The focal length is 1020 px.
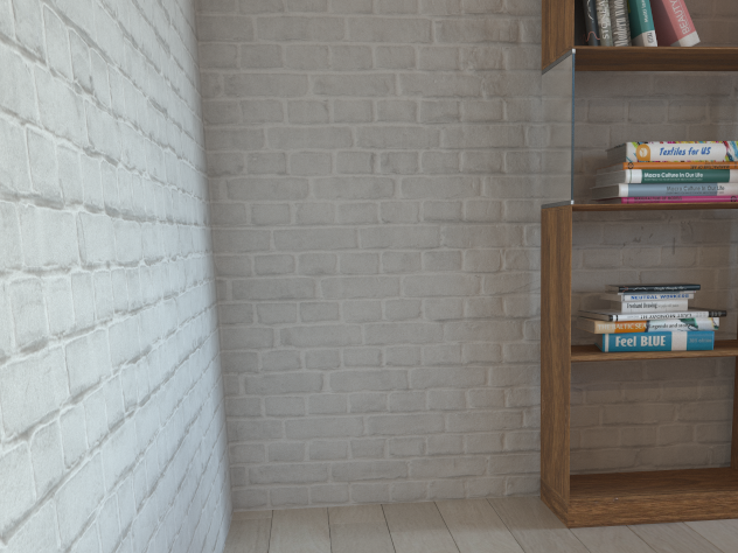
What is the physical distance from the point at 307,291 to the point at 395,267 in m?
0.28

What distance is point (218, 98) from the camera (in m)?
3.23

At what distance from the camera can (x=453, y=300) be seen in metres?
3.28

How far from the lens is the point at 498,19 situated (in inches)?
129

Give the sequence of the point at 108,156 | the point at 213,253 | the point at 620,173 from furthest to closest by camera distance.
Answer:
1. the point at 213,253
2. the point at 620,173
3. the point at 108,156

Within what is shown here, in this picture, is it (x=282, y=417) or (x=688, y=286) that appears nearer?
(x=688, y=286)

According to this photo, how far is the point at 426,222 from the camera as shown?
3.27 m

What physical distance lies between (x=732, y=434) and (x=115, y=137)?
7.81 ft

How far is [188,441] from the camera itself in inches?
88.0

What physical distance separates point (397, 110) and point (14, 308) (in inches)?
92.6

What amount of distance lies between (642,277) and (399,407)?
89cm

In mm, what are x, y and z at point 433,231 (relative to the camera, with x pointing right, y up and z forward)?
(204, 135, 3274)

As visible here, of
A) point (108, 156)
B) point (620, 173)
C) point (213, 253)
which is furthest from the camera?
point (213, 253)

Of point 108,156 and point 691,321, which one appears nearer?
point 108,156

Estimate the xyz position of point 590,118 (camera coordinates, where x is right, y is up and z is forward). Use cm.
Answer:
(69, 48, 329)

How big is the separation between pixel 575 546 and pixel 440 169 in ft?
4.06

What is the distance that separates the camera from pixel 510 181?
3.28 metres

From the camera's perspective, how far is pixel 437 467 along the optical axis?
10.8 feet

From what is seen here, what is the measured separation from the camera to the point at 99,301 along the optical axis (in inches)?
55.6

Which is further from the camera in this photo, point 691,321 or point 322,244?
point 322,244

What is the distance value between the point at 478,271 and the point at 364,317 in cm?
39

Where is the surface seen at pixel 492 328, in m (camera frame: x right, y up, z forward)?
(0.39, -0.16, 3.29)

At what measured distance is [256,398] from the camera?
3.26 m
